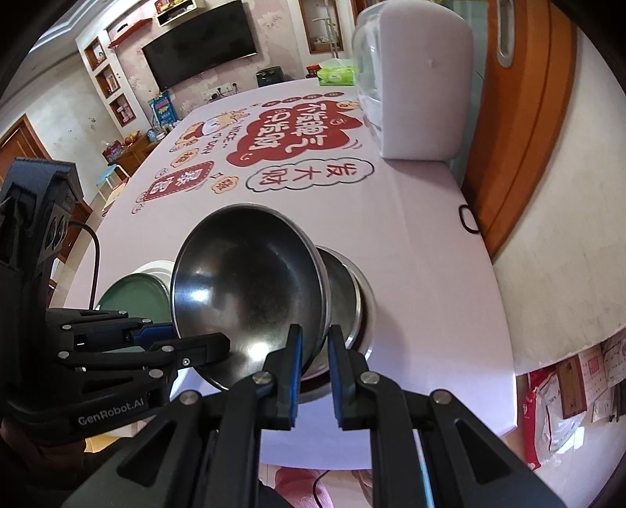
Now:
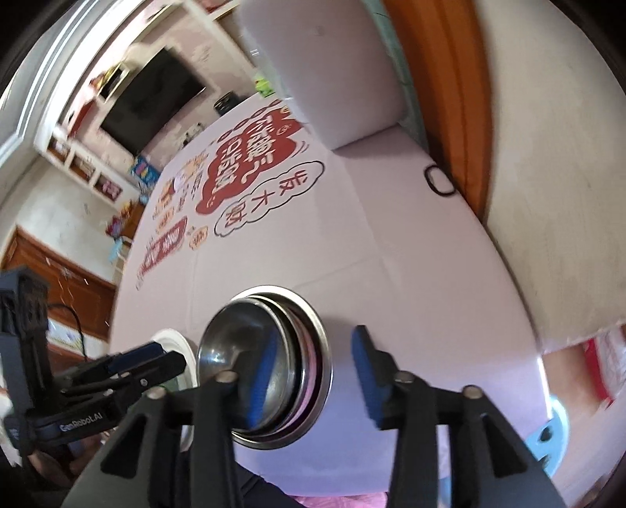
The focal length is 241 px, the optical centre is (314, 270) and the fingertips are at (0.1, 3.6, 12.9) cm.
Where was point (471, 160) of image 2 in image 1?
[502, 213]
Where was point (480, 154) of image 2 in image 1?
[513, 212]
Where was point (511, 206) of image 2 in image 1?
[521, 256]
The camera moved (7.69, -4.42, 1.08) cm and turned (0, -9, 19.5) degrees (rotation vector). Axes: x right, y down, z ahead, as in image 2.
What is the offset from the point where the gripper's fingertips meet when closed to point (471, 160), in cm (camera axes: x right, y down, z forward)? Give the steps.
Match in image 1: (502, 213)
Lens distortion: too large to triangulate
Depth ≈ 16.8 cm
Right of the camera ≈ 14.3 cm
Down from the camera ≈ -10.1 cm
Offset = (right, down, depth) − fingertips = (14.3, -10.1, 16.8) − (0.1, 3.6, 12.9) = (14.2, -13.7, 3.9) cm
Would the fingertips close on that exact spot? no
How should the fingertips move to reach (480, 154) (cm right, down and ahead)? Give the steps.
Match in image 1: (513, 212)
Lens distortion: too large to triangulate
Depth ≈ 14.9 cm
Right of the camera ≈ 14.0 cm
Down from the camera ≈ -9.7 cm
Offset = (right, down, depth) − fingertips = (14.0, -9.7, 14.9) − (0.1, 3.6, 12.9) = (13.9, -13.3, 2.0) cm
Would the fingertips close on that exact spot? no
